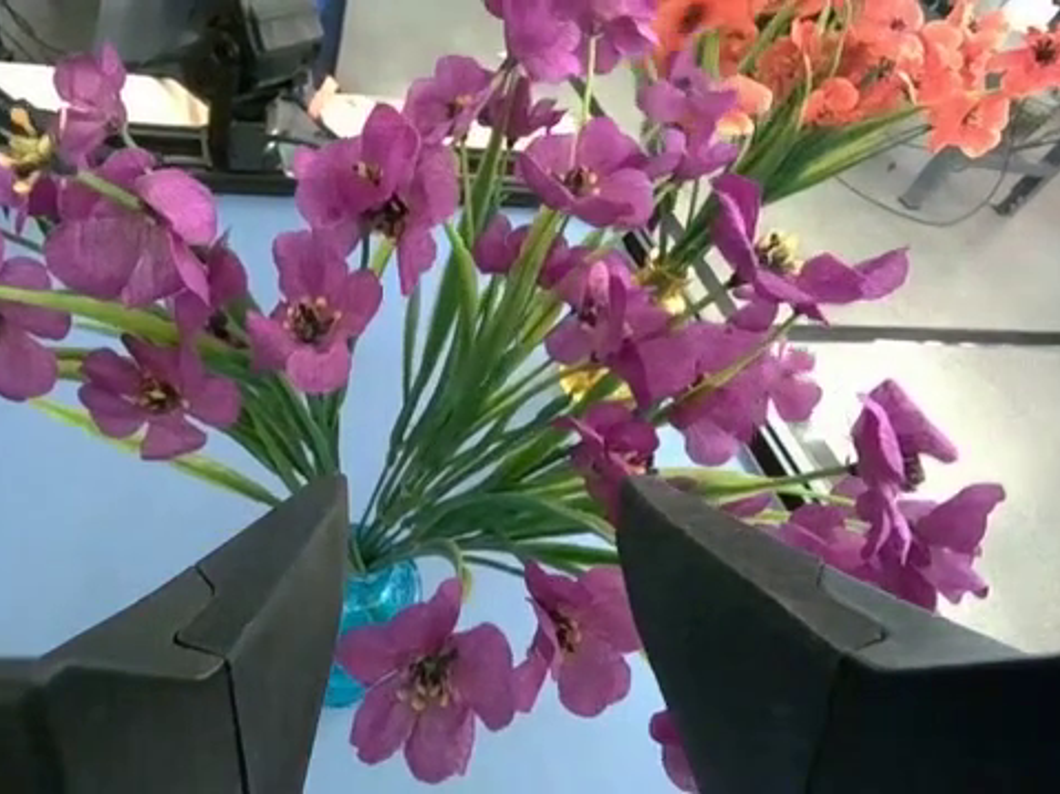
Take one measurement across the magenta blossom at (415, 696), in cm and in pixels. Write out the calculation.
Physical size ≈ 3.2 cm
Opposite edges: (352, 730), (509, 648)
Apparent size = √((509 - 352)² + (730 - 648)²) = 177 px
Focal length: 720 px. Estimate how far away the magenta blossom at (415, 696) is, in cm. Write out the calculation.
Distance = focal length × physical size / apparent size = 720 × 3.2 / 177 = 13.0 cm
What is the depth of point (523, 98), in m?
0.19
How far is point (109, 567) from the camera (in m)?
0.39
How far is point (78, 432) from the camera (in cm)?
43.6
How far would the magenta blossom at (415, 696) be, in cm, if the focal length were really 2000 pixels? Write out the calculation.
Distance = focal length × physical size / apparent size = 2000 × 3.2 / 177 = 36.2 cm
